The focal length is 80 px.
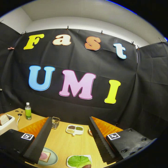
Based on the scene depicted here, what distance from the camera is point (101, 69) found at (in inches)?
31.63

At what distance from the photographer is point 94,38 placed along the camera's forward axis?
813 millimetres

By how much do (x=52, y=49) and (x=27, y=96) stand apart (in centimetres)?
70.3

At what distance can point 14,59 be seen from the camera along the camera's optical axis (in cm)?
69.3

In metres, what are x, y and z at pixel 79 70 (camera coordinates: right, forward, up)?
(-0.044, 0.777, 0.159)

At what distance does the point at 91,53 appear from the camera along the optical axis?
79.9cm

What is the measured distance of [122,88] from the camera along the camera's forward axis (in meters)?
0.829

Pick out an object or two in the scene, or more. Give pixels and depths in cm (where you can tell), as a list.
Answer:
- wooden bench [65, 142]: 38.0 cm
- leafy greens [78, 161]
- small wire holder [55, 122]
- green label [27, 111]: 52.8 cm
- divided white dish [74, 129]: 55.9 cm
- white toaster [3, 127]

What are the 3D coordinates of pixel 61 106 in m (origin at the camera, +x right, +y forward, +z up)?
(-0.230, 0.748, -0.273)

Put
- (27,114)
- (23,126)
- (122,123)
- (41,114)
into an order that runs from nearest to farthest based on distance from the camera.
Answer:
(23,126), (27,114), (41,114), (122,123)

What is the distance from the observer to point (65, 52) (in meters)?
0.769

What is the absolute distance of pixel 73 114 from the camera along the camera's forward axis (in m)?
0.759

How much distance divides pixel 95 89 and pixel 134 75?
0.617m

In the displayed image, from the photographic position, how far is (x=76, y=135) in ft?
1.631

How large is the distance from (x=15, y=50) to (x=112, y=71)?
1.398m

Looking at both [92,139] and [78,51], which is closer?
[92,139]

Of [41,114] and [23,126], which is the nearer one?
[23,126]

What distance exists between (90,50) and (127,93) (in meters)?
0.731
